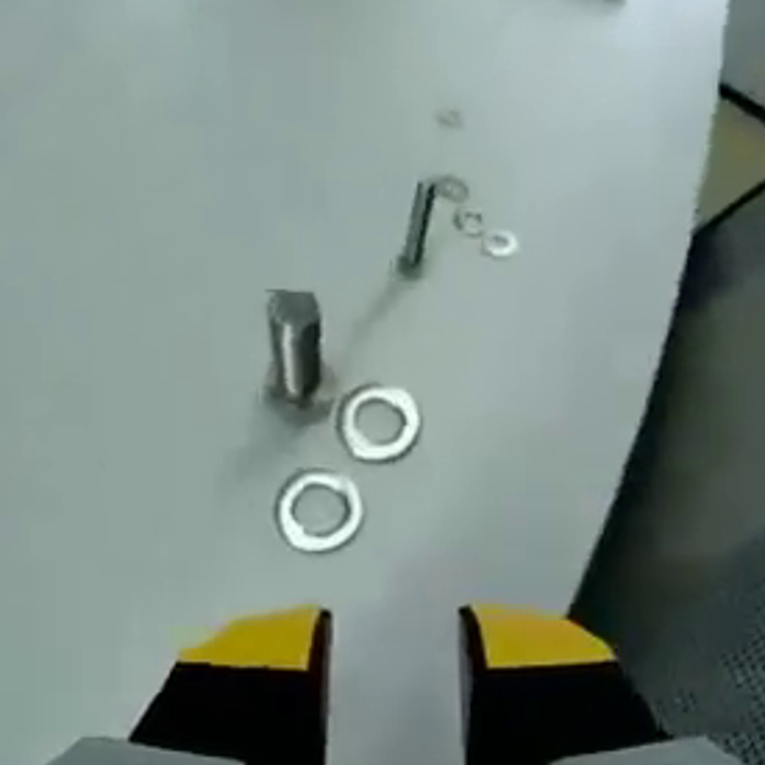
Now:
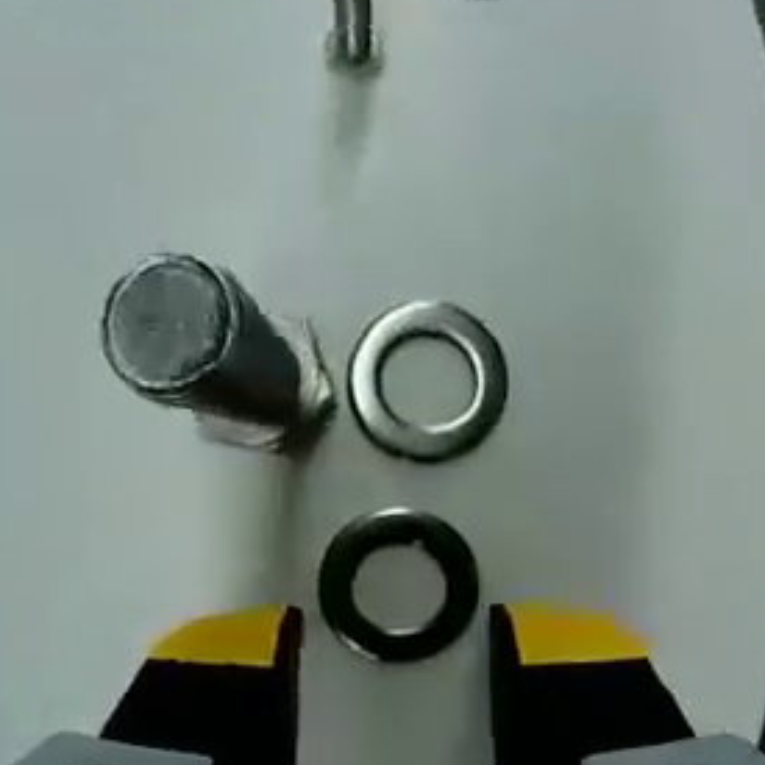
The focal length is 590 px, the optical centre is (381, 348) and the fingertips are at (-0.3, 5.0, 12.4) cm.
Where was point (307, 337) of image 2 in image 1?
[329, 376]
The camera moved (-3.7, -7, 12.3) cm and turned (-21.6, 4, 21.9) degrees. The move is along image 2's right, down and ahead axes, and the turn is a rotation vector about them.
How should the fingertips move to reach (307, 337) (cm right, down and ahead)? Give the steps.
Same point in image 1: (329, 376)
Lens distortion: small
Without the rotation = (329, 376) rotated by (21.6, -4, -21.9) degrees = (255, 179)
Parallax in y = 179 − 337 = -158 px
Pixels from centre = 179 − 348 = -169 px
Depth = (focal length × move down − pixels from centre × move ahead) ÷ parallax = (590 × (-7) − (-169) × 12.3) ÷ (-158) = (-4130 − (-2078.7)) ÷ (-158) = -2051.3 ÷ (-158) = 13.0 cm
Right of the camera = (x − centre x) × depth ÷ focal length = (307 − 381) × 13.0 ÷ 590 = -1.6 cm
Down from the camera = (y − centre y) × depth ÷ focal length = (337 − 348) × 13.0 ÷ 590 = -0.2 cm
From the fingertips = (right, down, depth) − fingertips = (-1.6, -0.2, 13.0) − (-0.3, 5.0, 12.4) = (-1.3, -5.2, 0.6) cm
Between the fingers? no
